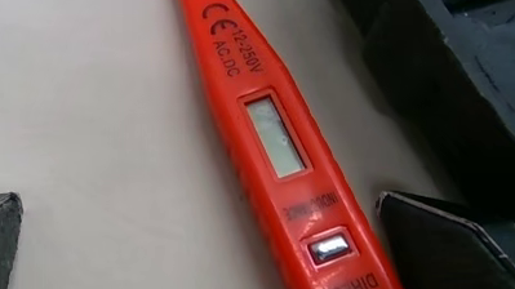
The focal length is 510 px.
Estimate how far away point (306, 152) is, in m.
0.093
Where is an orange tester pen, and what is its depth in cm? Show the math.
Position in the image: (280, 142)
Endpoints: (229, 153), (309, 113)
Apparent span = √((309 − 229)² + (153 − 113)²) = 89 px
Actual span ≈ 1.7 cm
Depth = focal length × actual span ÷ apparent span = 510 × 1.7 ÷ 89 = 9.7 cm
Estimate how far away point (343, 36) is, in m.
0.117
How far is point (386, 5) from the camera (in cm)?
9.7
